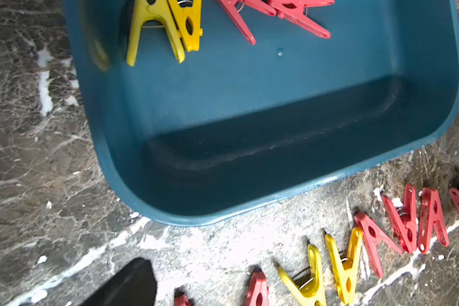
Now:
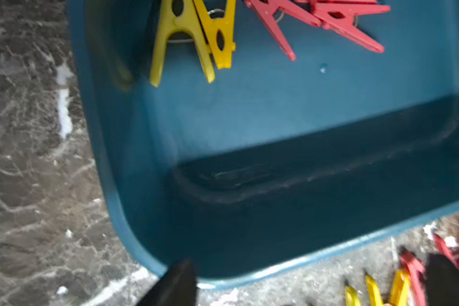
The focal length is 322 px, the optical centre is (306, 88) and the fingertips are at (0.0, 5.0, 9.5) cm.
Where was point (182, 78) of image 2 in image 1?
[155, 60]
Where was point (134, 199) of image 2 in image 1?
[121, 163]
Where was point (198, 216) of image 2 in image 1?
[173, 181]
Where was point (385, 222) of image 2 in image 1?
[334, 168]
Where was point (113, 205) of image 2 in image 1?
[106, 166]
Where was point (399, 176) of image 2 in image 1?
[348, 140]
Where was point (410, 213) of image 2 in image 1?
[354, 161]
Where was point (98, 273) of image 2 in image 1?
[78, 241]
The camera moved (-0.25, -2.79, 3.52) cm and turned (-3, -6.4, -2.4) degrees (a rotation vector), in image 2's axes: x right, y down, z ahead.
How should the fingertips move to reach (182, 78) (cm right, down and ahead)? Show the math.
In image 1: (155, 60)
Lens distortion: small
With the camera's turn undone = (155, 60) rotated by (3, 6.4, 2.4) degrees = (198, 39)
Parallax in y = 39 − 78 = -39 px
Pixels from centre = 39 − 88 = -49 px
Depth = (focal length × move down − pixels from centre × move ahead) / parallax = (322 × (-2.79) − (-49) × 3.52) / (-39) = (-898.38 − (-172.48)) / (-39) = -725.9 / (-39) = 18.6 cm
Right of the camera = (x − centre x) × depth / focal length = (182 − 306) × 18.6 / 322 = -7.2 cm
Down from the camera = (y − centre y) × depth / focal length = (78 − 88) × 18.6 / 322 = -0.6 cm
From the fingertips = (right, down, depth) − fingertips = (-7.2, -0.6, 18.6) − (0.0, 5.0, 9.5) = (-7.2, -5.6, 9.1) cm
Would the fingertips close on that exact spot? no
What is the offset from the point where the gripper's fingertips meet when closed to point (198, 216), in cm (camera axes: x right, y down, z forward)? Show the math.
In image 1: (173, 181)
Lens distortion: small
With the camera's turn undone = (173, 181) rotated by (3, 6.4, 2.4) degrees = (212, 155)
Parallax in y = 155 − 216 = -61 px
Pixels from centre = 155 − 88 = 67 px
Depth = (focal length × move down − pixels from centre × move ahead) / parallax = (322 × (-2.79) − 67 × 3.52) / (-61) = (-898.38 − 235.84) / (-61) = -1134.22 / (-61) = 18.6 cm
Right of the camera ≈ -6.2 cm
Down from the camera ≈ 6.9 cm
From the fingertips = (right, down, depth) − fingertips = (-6.2, 6.9, 18.6) − (0.0, 5.0, 9.5) = (-6.2, 1.9, 9.1) cm
Would the fingertips close on that exact spot? no
